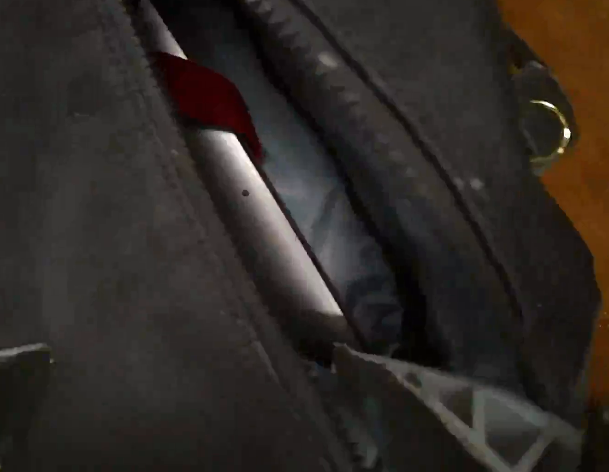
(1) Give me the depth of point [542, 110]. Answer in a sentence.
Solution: The camera sees point [542, 110] at a depth of 17.2 cm.
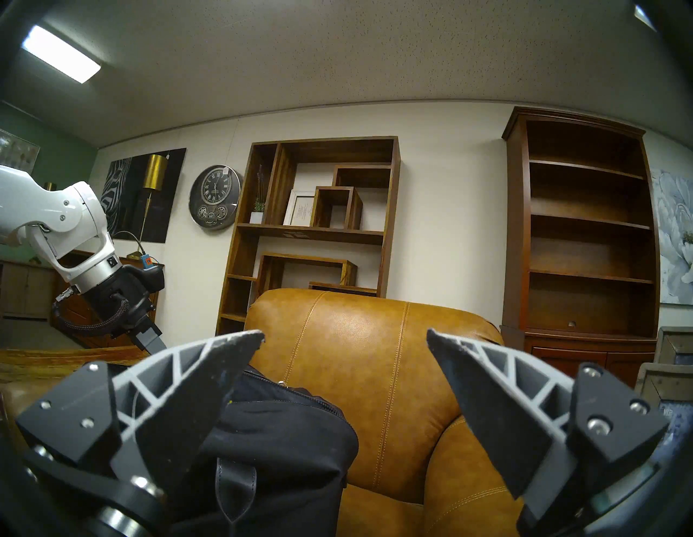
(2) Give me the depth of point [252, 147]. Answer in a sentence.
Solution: The camera sees point [252, 147] at a depth of 197.3 cm.
